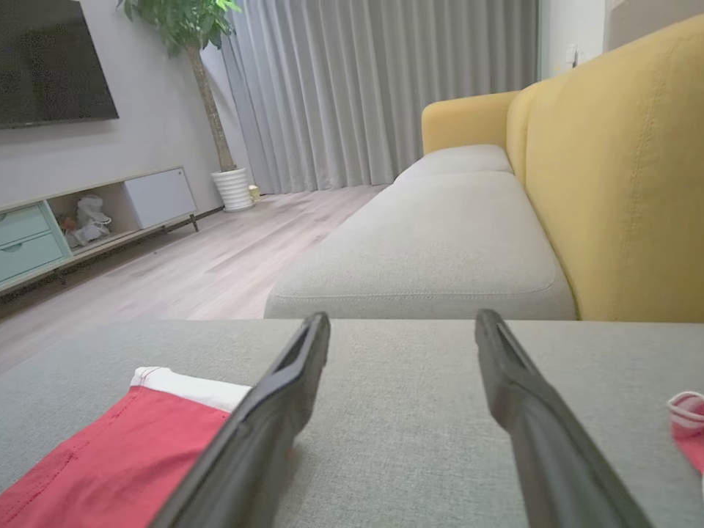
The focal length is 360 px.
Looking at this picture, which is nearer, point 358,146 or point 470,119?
point 470,119

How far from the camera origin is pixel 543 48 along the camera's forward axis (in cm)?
273.8

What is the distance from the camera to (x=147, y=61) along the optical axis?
10.228 ft

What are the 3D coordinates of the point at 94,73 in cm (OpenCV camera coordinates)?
(-170.2, -125.9, 264.3)

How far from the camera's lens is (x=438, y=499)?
0.673ft

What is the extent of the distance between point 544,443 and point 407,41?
3.931 meters

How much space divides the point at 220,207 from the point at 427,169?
8.367 ft

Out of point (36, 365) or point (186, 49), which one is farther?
point (186, 49)

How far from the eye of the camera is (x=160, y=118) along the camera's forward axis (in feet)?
10.584

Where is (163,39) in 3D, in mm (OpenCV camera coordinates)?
(-1536, -1832, 3244)

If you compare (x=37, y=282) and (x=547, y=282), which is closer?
(x=547, y=282)

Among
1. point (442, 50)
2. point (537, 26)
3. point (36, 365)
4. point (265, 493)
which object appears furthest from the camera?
point (442, 50)

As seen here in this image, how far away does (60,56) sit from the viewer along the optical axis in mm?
2445

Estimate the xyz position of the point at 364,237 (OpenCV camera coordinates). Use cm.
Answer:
(2.8, -5.9, 82.2)

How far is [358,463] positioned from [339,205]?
9.856 feet

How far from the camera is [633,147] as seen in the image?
39.6 centimetres

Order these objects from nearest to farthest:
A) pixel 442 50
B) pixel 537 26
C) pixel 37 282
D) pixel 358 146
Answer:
pixel 37 282, pixel 537 26, pixel 442 50, pixel 358 146

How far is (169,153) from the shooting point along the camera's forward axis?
3.278m

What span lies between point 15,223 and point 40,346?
0.787 m

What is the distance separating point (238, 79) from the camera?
13.245 feet

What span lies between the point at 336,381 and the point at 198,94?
3921 mm

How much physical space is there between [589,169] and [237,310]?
4.267 ft

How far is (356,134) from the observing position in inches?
150.79
